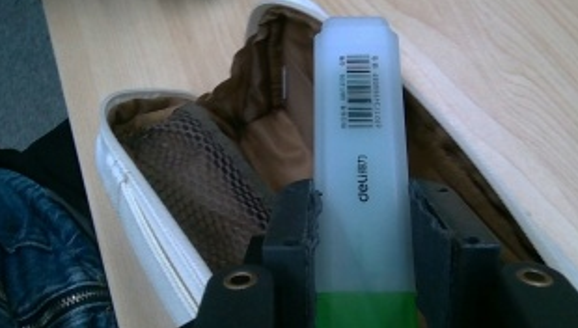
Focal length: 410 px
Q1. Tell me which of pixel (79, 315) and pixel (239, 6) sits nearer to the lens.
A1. pixel (79, 315)

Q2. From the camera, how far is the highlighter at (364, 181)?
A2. 9.5 cm

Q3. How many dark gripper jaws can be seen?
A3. Two

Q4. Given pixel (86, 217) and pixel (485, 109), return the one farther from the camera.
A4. pixel (86, 217)

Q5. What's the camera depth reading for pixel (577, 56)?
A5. 24.9 cm

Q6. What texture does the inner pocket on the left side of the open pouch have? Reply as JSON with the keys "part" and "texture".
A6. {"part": "inner pocket", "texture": "mesh"}

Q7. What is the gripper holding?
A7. A highlighter with a green end

